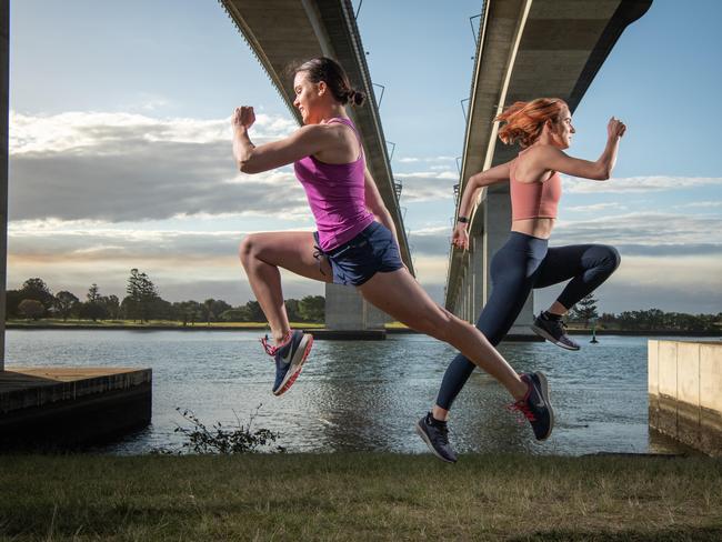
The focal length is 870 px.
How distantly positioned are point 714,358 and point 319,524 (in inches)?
590

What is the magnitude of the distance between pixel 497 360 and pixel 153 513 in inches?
239

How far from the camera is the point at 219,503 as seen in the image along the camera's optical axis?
9031 mm

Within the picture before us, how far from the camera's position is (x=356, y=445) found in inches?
898

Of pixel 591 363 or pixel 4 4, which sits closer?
pixel 4 4

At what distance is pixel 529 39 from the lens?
2650cm

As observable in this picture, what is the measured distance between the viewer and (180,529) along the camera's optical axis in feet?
26.0

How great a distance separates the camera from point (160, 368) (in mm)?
64812

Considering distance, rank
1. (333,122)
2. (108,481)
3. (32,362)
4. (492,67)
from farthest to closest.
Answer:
(32,362) > (492,67) > (108,481) > (333,122)

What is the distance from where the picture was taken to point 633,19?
1019 inches

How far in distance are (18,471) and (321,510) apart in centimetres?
557

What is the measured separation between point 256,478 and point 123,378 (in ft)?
45.5

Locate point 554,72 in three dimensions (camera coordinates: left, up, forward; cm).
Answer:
(-646, 661, 2895)

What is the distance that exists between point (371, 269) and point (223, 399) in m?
35.3

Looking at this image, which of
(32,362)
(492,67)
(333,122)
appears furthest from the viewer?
(32,362)

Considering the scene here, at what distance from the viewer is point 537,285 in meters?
3.58

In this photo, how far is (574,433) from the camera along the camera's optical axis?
2570cm

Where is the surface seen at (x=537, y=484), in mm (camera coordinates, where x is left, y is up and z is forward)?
(-2016, -2449, 9953)

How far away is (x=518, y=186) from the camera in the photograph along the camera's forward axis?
3.36m

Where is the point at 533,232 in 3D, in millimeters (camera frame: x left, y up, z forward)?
(-676, 150, 3400)

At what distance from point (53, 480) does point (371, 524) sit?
4.98 m

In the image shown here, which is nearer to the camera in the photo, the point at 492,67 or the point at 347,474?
the point at 347,474

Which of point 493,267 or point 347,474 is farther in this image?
point 347,474
